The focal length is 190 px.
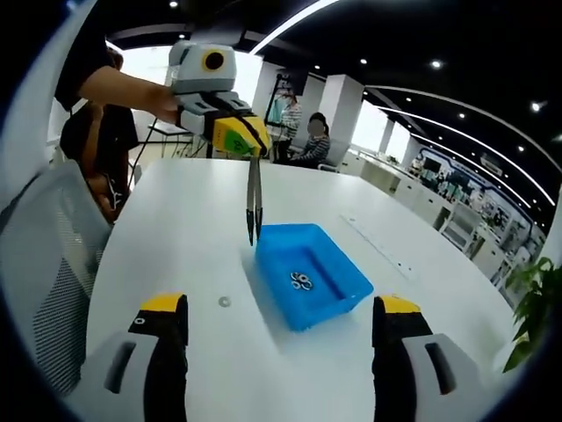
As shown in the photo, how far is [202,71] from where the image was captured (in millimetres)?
148

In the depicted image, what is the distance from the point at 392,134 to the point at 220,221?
6600 mm

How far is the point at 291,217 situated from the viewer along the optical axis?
17.65 inches

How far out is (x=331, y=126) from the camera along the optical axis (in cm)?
376.4

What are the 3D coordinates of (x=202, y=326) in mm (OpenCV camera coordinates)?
(-92, 129, 172)

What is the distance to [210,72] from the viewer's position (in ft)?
0.51

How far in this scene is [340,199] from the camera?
2.154 ft

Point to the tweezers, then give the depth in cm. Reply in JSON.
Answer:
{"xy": [253, 202], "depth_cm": 17.1}

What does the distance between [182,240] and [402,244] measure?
564 millimetres

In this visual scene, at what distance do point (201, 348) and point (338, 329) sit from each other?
0.17m

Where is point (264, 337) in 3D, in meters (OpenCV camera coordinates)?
(-0.020, 0.143, 0.183)

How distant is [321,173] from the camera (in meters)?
0.93

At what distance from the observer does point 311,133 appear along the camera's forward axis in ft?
6.86

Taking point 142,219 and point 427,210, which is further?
point 427,210

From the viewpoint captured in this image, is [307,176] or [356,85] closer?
[307,176]

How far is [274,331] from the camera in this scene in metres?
0.19

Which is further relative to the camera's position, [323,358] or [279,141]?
[279,141]

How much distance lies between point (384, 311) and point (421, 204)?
2582mm

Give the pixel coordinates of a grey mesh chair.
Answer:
(48, 291)
